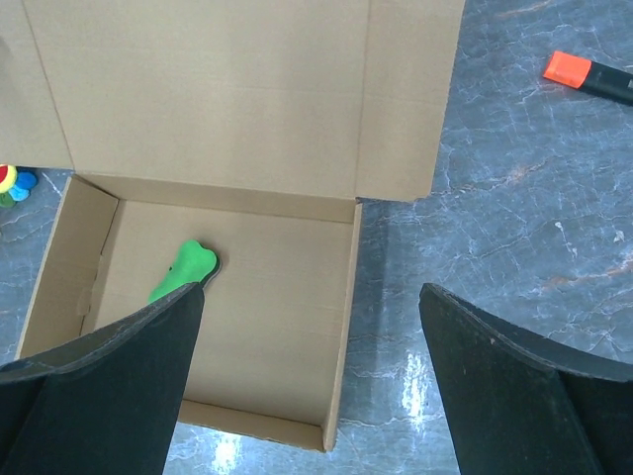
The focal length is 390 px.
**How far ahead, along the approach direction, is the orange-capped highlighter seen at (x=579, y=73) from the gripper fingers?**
0.252m

